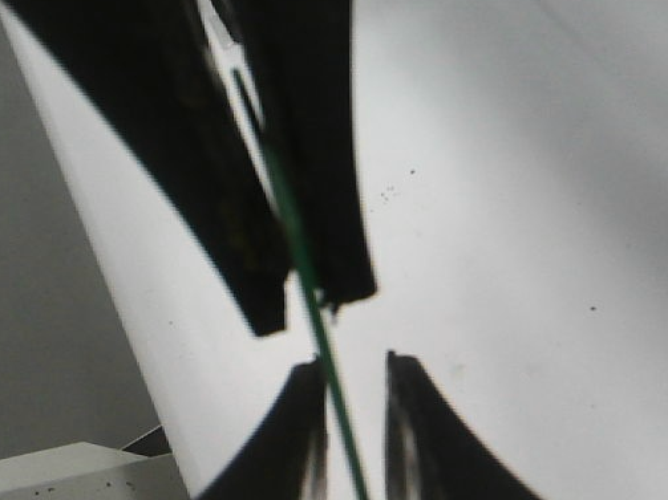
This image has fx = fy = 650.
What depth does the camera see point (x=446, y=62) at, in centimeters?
30.7
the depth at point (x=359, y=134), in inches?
11.8
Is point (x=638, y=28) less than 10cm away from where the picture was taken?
no
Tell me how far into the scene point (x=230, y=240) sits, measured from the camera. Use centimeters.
7.9
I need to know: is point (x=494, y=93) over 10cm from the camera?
yes
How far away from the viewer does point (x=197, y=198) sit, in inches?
3.0
